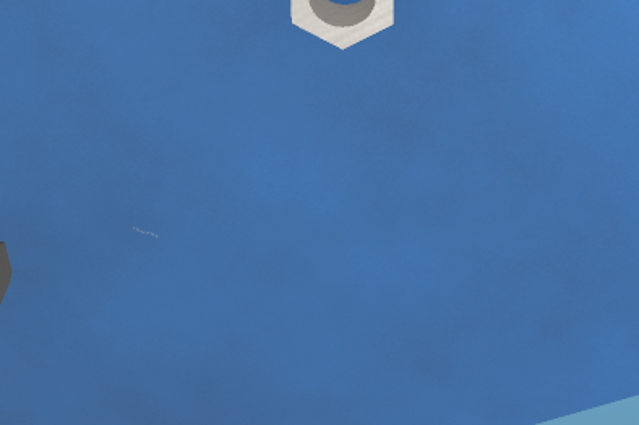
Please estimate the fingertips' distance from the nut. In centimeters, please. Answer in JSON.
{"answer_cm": 11.7}

